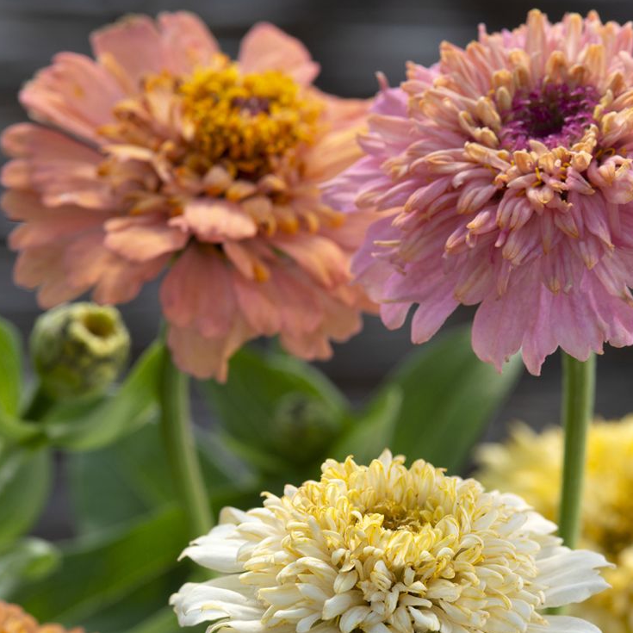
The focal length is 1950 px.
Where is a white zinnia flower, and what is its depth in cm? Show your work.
Location: (390, 595)
Endpoints: (185, 585), (601, 588)
Size in the image = sqrt((601 - 185)^2 + (588 - 585)^2) = 416 px
Actual size ≈ 5.9 cm
Distance from the camera = focal length * actual size / size in the image = 1950 * 5.9 / 416 = 27.7 cm
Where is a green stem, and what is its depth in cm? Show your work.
Location: (575, 443)
Endpoints: (568, 545), (580, 362)
Size in the image = sqrt((580 - 568)^2 + (545 - 362)^2) = 183 px
Actual size ≈ 3.0 cm
Distance from the camera = focal length * actual size / size in the image = 1950 * 3.0 / 183 = 32.0 cm
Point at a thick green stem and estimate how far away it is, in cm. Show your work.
Location: (183, 447)
Endpoints: (167, 350), (201, 535)
Size in the image = sqrt((201 - 167)^2 + (535 - 350)^2) = 188 px
Actual size ≈ 3.6 cm
Distance from the camera = focal length * actual size / size in the image = 1950 * 3.6 / 188 = 37.3 cm
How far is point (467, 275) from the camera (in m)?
0.296
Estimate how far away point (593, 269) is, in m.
0.292
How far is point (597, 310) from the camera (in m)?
0.291
